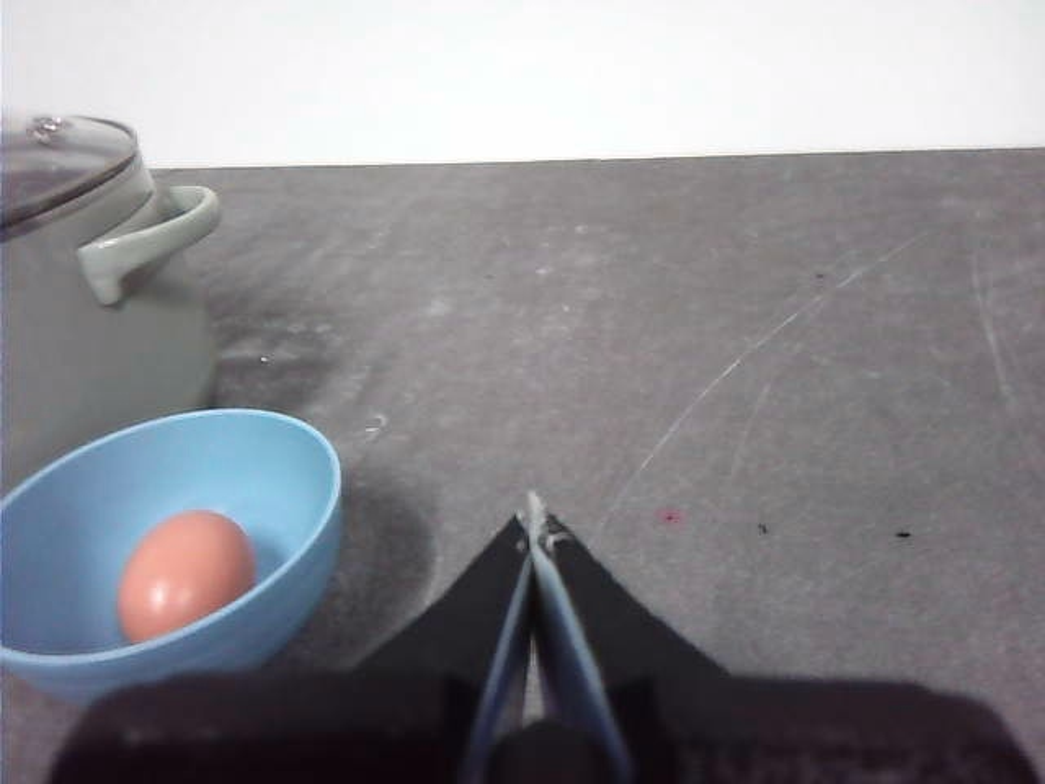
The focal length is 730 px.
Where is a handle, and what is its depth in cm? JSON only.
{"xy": [149, 240], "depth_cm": 28.9}
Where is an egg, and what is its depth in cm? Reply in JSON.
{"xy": [188, 572], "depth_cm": 25.2}
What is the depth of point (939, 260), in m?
0.496
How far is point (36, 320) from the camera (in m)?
0.272
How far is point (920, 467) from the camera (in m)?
0.324
